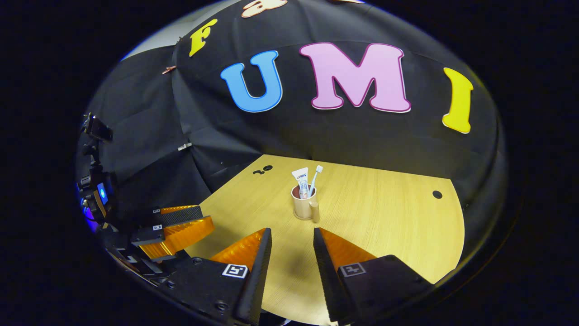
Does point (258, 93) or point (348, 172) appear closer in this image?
point (258, 93)

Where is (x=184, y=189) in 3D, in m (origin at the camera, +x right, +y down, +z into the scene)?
(-0.763, 0.180, 0.832)

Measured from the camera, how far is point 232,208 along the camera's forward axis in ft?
1.85

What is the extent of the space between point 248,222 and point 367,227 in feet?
1.33

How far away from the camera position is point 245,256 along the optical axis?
0.285ft

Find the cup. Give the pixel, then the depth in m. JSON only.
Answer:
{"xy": [303, 207], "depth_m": 0.421}

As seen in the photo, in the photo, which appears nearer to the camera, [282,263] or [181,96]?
[282,263]

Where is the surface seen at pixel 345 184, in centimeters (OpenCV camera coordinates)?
(22.6, 7.9, 56.2)

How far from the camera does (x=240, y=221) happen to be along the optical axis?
0.49m

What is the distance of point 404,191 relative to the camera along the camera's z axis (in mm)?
432

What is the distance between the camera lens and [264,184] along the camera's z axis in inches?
26.46

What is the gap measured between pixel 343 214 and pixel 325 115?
0.41 metres

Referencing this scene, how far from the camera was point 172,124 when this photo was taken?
2.149ft

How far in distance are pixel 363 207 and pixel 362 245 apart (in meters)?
0.16

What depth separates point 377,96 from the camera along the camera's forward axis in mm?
358

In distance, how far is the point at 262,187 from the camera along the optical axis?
663mm

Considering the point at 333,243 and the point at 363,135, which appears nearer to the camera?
the point at 333,243

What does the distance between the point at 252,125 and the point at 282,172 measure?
0.32m
